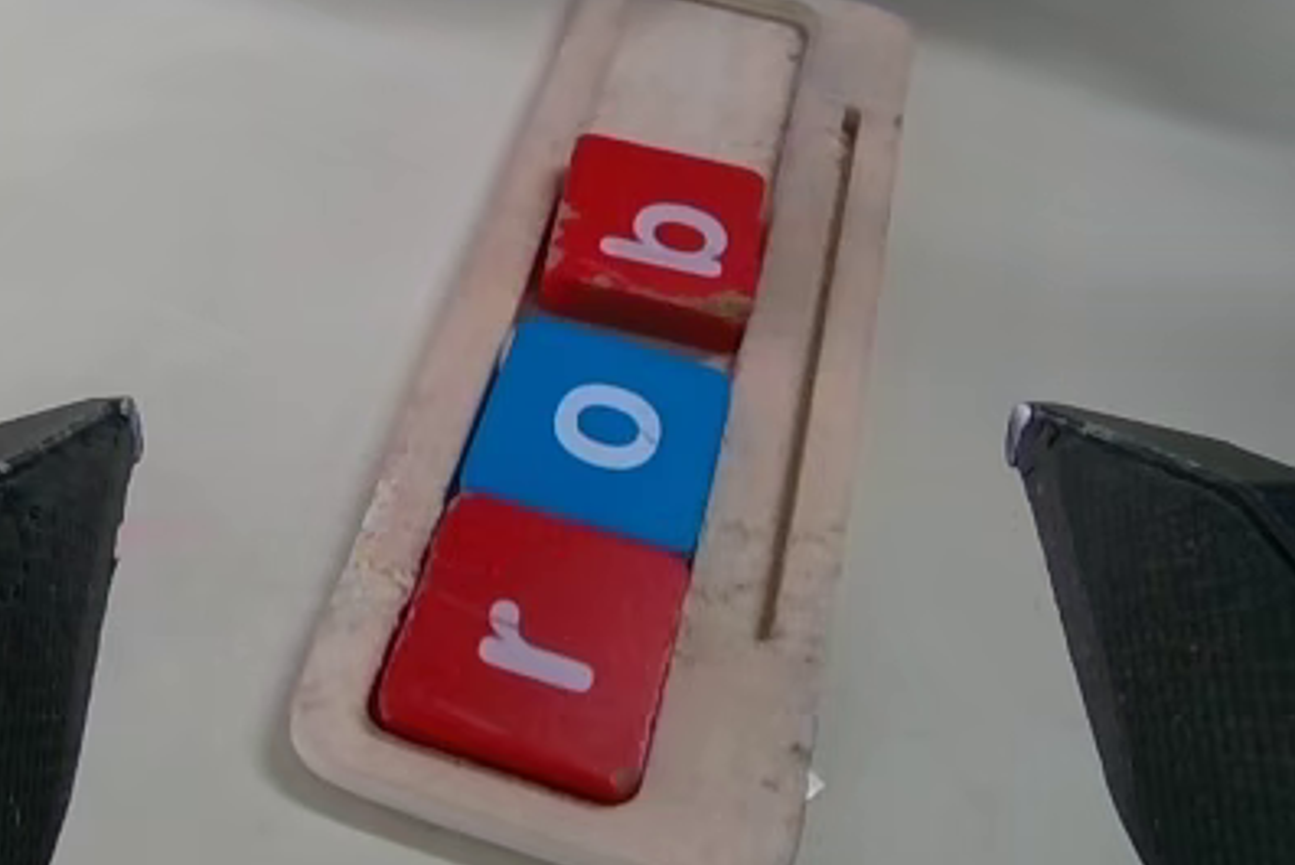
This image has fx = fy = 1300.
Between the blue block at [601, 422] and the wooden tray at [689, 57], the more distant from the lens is the wooden tray.
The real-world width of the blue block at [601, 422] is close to three centimetres.
